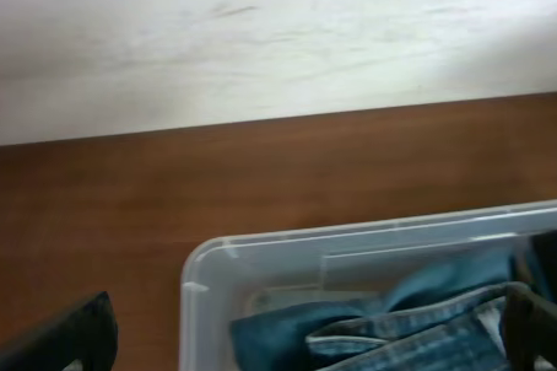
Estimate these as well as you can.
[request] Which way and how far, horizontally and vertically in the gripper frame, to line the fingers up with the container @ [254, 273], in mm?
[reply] Left 46 millimetres, then down 152 millimetres
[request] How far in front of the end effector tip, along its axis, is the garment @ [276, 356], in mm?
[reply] 124 millimetres
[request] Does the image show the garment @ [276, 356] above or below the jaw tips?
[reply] Below
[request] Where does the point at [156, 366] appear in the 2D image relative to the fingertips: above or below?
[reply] Below
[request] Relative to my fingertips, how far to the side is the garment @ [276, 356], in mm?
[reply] Left 23 millimetres
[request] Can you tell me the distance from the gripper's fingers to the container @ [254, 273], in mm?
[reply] 247 millimetres
